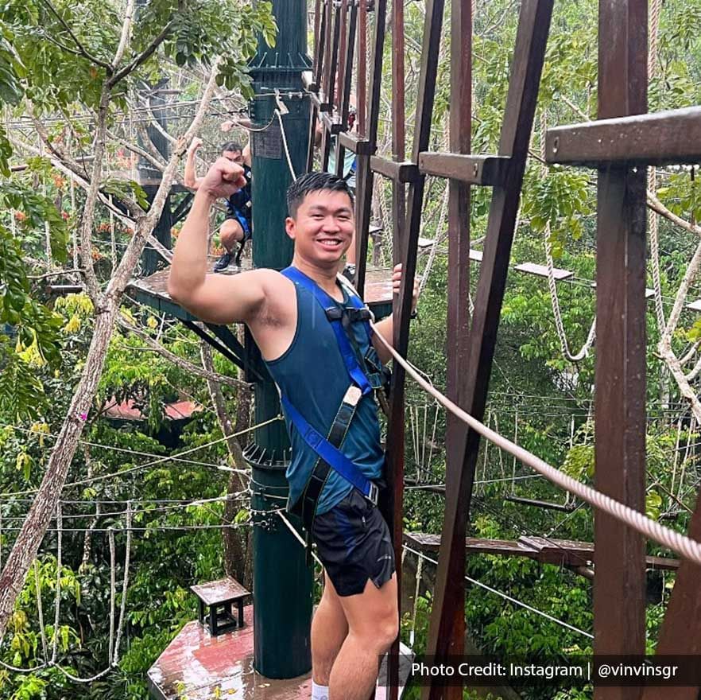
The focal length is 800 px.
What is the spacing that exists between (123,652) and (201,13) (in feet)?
25.2

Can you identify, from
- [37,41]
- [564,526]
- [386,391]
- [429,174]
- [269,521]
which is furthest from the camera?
[564,526]

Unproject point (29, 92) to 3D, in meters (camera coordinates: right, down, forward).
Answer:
(-1.67, -1.34, 4.14)

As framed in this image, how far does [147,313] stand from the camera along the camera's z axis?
12.0 meters

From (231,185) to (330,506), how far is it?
1.03 meters

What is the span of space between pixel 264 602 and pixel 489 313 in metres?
3.37

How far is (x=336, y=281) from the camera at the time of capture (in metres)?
2.73

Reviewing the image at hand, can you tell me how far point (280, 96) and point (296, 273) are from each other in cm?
234

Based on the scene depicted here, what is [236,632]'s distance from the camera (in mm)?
5406

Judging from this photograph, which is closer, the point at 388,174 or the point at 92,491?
the point at 388,174

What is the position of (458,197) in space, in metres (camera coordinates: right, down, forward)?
(0.29, -0.41, 2.13)

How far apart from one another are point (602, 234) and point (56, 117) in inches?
384

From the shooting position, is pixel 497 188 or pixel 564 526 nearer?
pixel 497 188

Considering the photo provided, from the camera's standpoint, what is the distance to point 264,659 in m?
4.73

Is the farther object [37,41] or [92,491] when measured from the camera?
[92,491]

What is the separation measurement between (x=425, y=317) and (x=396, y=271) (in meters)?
7.93

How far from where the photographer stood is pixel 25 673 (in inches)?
312

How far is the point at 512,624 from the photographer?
8898 mm

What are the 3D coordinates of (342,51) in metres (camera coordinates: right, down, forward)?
(-0.04, -1.48, 3.95)

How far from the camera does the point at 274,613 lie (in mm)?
4691

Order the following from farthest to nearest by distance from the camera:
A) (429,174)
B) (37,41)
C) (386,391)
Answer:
(37,41) > (386,391) > (429,174)

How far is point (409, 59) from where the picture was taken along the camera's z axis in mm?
10297

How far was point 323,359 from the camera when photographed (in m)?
2.49
